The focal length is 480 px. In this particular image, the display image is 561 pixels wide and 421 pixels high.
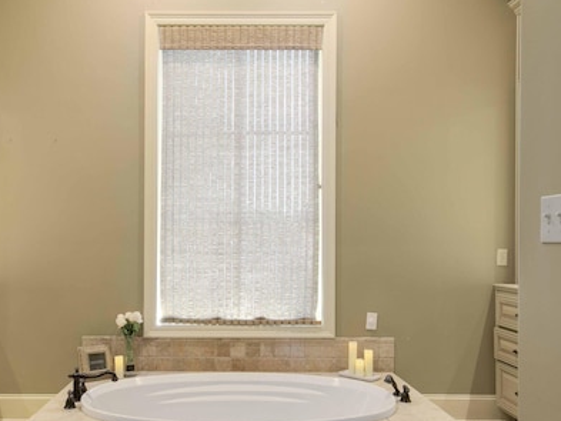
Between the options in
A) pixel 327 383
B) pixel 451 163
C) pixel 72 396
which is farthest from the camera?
pixel 451 163

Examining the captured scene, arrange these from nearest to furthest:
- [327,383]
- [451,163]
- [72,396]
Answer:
[72,396]
[327,383]
[451,163]

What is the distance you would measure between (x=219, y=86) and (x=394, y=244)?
1.54 metres

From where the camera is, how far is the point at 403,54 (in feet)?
10.8

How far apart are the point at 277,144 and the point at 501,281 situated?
1716 mm

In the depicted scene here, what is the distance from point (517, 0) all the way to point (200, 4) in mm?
2009

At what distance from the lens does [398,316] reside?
10.4 feet

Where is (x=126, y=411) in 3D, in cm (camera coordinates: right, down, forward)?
(-86, 112, 253)

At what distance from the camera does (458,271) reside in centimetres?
325

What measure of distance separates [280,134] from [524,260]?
2.02 m

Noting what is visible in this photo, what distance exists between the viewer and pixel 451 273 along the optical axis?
10.6ft

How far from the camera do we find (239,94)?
124 inches

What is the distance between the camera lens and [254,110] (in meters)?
3.16

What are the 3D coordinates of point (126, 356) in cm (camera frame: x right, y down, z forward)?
(-97, 91, 286)

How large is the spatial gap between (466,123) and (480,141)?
0.50 ft

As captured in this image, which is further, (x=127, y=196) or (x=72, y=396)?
(x=127, y=196)

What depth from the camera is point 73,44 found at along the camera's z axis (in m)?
3.07

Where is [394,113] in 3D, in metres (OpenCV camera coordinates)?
(0.73, -0.63, 3.27)

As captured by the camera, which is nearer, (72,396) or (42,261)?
(72,396)

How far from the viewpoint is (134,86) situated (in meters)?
3.09

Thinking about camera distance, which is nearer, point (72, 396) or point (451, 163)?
point (72, 396)

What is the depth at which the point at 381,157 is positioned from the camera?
10.6ft

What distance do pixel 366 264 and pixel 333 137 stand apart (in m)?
0.85
